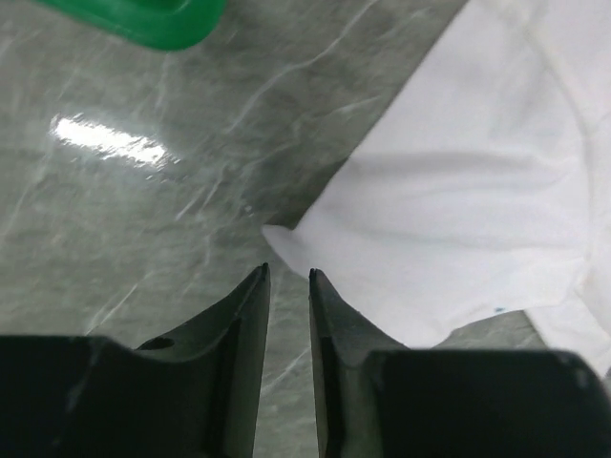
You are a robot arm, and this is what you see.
[INFO] the green tray located at [162, 24] horizontal side vs hand: left
[INFO] remaining TCP advance to the green tray located at [162, 24]: 0.034 m
